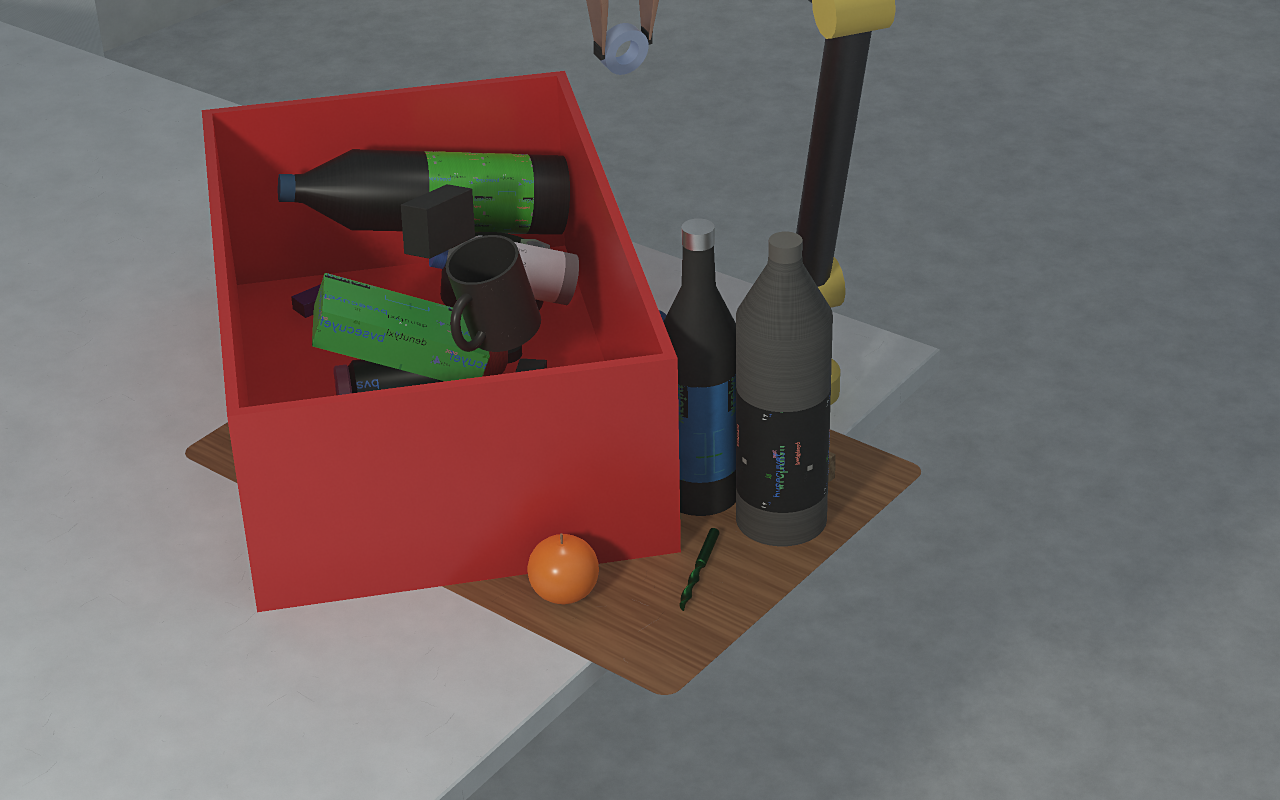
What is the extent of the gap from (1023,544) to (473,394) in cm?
172.6

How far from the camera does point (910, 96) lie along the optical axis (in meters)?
4.822

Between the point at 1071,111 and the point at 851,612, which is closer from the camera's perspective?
the point at 851,612

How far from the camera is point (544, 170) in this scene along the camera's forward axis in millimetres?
2461

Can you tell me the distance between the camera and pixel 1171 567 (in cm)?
347.8

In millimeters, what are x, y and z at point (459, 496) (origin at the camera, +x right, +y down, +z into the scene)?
(-164, 88, 2054)

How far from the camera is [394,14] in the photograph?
17.157ft

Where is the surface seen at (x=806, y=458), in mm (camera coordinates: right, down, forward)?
(155, 54, 2092)

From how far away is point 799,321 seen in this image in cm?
201.3

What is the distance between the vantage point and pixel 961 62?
4952 millimetres

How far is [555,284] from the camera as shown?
235.1cm

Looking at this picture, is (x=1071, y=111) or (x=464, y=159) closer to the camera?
(x=464, y=159)

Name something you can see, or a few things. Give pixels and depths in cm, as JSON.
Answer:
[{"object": "bottle", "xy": [704, 378], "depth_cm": 209.7}]

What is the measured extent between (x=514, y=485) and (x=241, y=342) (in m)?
0.487

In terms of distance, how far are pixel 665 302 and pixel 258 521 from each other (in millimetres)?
651

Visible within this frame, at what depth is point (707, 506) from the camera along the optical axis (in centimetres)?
218.1

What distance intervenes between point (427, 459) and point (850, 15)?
1.792ft

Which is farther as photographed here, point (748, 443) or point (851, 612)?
point (851, 612)
